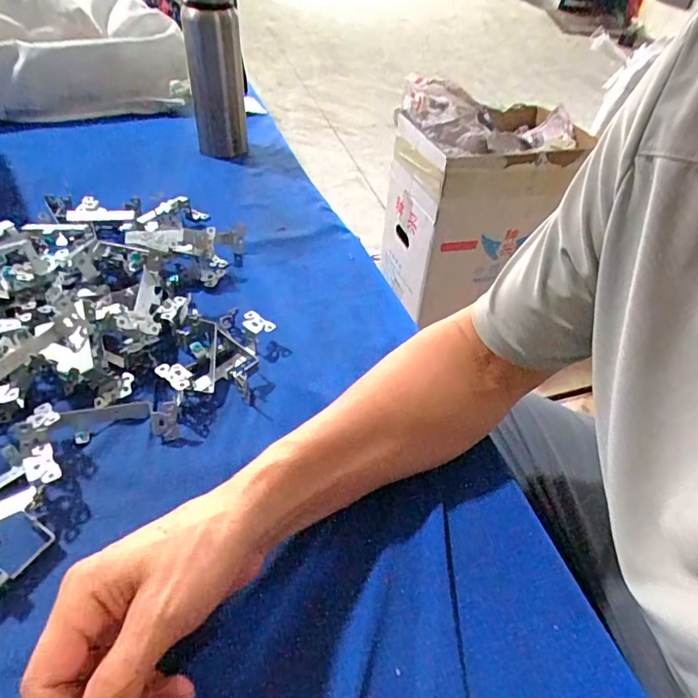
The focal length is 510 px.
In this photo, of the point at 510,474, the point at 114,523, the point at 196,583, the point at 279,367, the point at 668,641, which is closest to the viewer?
the point at 196,583

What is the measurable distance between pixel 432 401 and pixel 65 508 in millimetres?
264

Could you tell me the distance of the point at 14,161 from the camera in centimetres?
78.3

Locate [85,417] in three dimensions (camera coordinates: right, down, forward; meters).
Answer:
(-0.202, 0.052, 0.393)

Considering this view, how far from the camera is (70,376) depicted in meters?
0.407

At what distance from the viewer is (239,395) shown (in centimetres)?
43.5

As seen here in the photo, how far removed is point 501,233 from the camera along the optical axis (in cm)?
113.3

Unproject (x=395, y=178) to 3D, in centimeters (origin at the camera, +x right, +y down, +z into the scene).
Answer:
(11.2, -40.9, 123.7)

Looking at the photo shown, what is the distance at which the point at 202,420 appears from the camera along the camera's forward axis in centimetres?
41.9

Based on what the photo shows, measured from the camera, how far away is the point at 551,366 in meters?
0.378

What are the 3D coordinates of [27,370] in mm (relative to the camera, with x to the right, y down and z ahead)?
(-257, 17, 410)

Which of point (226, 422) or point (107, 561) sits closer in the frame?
point (107, 561)

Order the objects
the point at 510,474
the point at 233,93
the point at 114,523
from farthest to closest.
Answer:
1. the point at 233,93
2. the point at 510,474
3. the point at 114,523

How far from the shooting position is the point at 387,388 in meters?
0.366

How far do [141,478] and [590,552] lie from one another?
0.390 meters

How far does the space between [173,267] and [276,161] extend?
32.5 centimetres

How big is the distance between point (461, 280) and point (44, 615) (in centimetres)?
103.4

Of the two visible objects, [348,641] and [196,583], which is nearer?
[196,583]

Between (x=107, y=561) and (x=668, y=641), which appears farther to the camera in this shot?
(x=668, y=641)

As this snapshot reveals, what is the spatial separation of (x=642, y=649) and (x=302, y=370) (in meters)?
0.355

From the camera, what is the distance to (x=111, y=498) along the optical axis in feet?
1.199

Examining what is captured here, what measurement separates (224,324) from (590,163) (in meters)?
0.325

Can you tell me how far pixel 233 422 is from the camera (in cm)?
41.8
